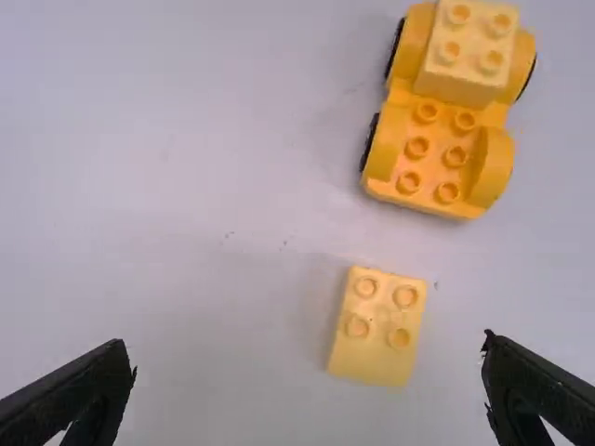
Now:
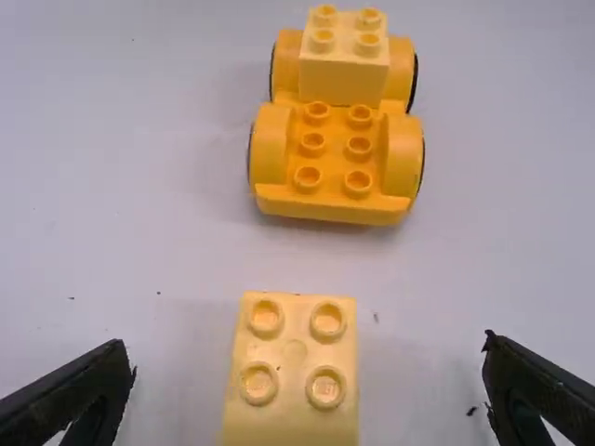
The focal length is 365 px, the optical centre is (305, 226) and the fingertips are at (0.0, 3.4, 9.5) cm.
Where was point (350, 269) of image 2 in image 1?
[425, 246]
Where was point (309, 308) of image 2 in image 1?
[396, 285]
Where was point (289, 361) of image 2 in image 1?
[378, 317]
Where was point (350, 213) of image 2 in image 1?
[436, 212]
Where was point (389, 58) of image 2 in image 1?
[507, 71]
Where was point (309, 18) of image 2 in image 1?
[441, 15]
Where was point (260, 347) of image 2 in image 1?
[360, 303]
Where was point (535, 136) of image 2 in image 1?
out of view
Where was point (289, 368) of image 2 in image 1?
[377, 320]
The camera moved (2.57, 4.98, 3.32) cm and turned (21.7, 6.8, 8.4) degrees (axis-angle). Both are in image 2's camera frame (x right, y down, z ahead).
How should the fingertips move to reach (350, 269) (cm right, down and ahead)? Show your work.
Same point in image 1: (425, 246)
Lens distortion: small
With the camera's turn undone = (425, 246) rotated by (-21.7, -6.8, -8.4) degrees = (399, 375)
Shift in y = 375 - 269 = 106 px
Pixels from centre = 375 - 226 = 149 px
Depth = (focal length * move down - pixels from centre * move ahead) / shift = (365 * 4.98 - 149 * 3.32) / 106 = (1817.7 - 494.68) / 106 = 1323.02 / 106 = 12.5 cm
Right of the camera = (x - centre x) * depth / focal length = (350 - 305) * 12.5 / 365 = 1.5 cm
Down from the camera = (y - centre y) * depth / focal length = (269 - 226) * 12.5 / 365 = 1.5 cm
From the fingertips = (right, down, depth) - fingertips = (1.5, 1.5, 12.5) - (0.0, 3.4, 9.5) = (1.5, -1.9, 3.0) cm
Is that point where the fingertips would close? no
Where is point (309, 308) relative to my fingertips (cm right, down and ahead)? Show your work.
Same point in image 1: (396, 285)
Lens distortion: small
With the camera's turn undone = (396, 285) rotated by (-21.7, -6.8, -8.4) degrees = (380, 427)
Shift in y = 427 - 308 = 119 px
Pixels from centre = 427 - 226 = 201 px
Depth = (focal length * move down - pixels from centre * move ahead) / shift = (365 * 4.98 - 201 * 3.32) / 119 = (1817.7 - 667.32) / 119 = 1150.38 / 119 = 9.7 cm
Right of the camera = (x - centre x) * depth / focal length = (309 - 305) * 9.7 / 365 = 0.1 cm
Down from the camera = (y - centre y) * depth / focal length = (308 - 226) * 9.7 / 365 = 2.2 cm
From the fingertips = (right, down, depth) - fingertips = (0.1, 2.2, 9.7) - (0.0, 3.4, 9.5) = (0.1, -1.2, 0.2) cm
Is that point where the fingertips would close? maybe
